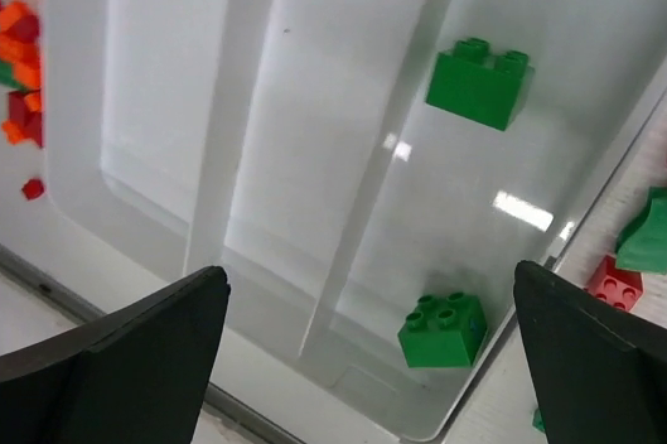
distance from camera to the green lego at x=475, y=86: 17.4 cm
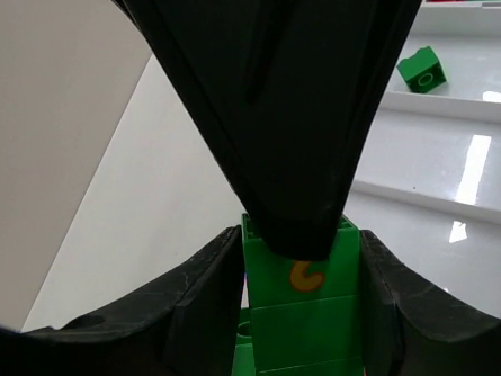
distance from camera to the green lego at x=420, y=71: 36.8 cm
